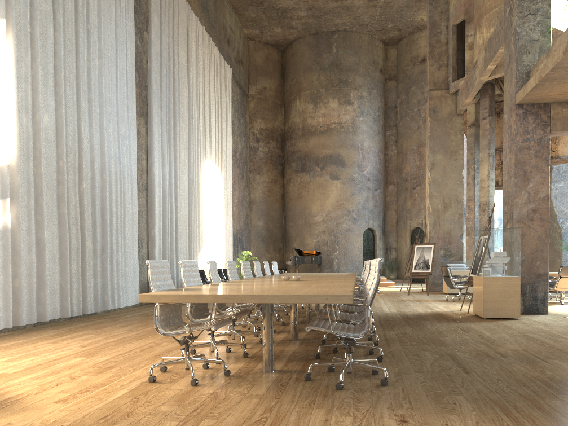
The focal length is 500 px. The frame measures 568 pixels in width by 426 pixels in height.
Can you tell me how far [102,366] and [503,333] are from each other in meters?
5.13

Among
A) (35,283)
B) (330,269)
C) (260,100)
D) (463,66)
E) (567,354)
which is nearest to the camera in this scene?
(567,354)

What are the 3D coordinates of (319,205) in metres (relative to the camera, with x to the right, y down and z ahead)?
(1.66, -0.32, 23.35)

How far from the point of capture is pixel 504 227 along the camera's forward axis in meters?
9.78

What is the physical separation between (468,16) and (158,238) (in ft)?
37.5

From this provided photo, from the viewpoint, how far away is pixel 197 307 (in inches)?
200

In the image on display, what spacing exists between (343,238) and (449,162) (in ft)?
25.4

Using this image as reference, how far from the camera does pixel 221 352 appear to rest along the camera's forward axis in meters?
5.32

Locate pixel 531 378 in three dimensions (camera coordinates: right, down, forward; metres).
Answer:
(2.08, 1.38, 4.02)

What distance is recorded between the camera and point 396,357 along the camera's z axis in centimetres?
498

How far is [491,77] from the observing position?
13.3 meters

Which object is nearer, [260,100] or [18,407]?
[18,407]

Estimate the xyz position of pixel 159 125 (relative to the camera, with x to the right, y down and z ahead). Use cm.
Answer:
(-314, -217, 1292)

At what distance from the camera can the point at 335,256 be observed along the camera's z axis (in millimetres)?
22942

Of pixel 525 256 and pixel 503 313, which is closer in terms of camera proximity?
pixel 503 313

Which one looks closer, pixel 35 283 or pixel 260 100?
pixel 35 283

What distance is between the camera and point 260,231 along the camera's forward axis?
24.1 metres

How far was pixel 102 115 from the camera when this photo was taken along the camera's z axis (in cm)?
1002

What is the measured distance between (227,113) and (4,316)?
13924mm

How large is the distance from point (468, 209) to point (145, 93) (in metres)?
11.0

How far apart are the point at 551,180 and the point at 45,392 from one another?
50.8 feet

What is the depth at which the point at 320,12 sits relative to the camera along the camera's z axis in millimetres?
22319

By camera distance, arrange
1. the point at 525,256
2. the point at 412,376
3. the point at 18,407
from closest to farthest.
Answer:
the point at 18,407 < the point at 412,376 < the point at 525,256
